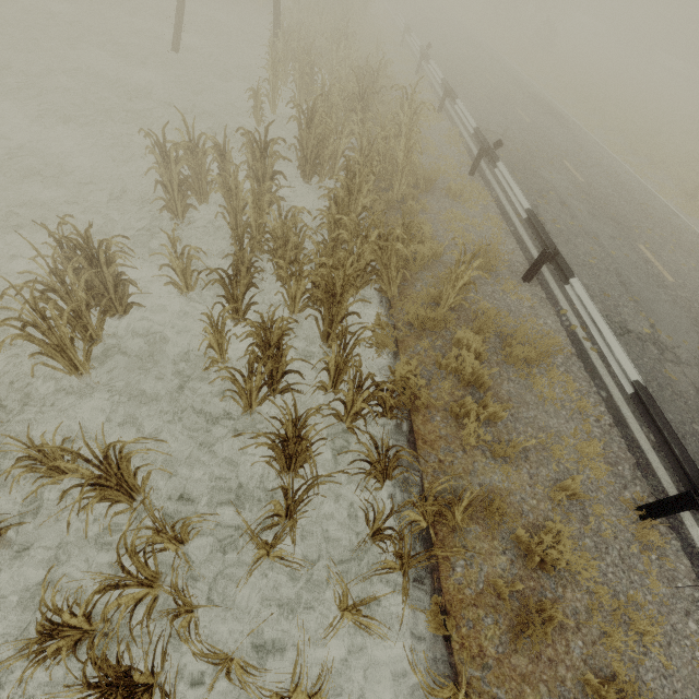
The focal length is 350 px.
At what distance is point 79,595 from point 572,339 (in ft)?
28.1

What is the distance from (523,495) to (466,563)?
51.3 inches

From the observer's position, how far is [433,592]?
4.18m

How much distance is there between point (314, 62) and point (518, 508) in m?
14.0

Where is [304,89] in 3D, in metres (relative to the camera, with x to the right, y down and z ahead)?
(-1.47, -8.42, 11.30)

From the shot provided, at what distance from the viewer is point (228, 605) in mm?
3932

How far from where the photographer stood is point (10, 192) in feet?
23.7

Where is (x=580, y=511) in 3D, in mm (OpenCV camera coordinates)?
(3235, 2271, 4895)

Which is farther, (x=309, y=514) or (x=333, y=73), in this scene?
(x=333, y=73)

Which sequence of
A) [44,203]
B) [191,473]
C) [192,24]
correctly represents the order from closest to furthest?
[191,473] → [44,203] → [192,24]

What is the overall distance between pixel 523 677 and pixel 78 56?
1907 centimetres

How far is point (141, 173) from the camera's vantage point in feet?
27.8

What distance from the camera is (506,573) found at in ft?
13.9

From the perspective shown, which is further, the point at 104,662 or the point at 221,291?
the point at 221,291

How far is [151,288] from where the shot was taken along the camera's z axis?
6.41 metres

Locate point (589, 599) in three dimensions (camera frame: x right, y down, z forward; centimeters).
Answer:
(290, 302, 423)

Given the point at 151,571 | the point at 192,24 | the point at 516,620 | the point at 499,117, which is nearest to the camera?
the point at 151,571

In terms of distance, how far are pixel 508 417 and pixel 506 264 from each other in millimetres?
4309

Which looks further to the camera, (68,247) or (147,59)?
(147,59)

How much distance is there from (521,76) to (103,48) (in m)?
21.4

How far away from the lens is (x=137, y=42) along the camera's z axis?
13.6m

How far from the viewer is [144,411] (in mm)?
5059

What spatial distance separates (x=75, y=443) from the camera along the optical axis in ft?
15.2
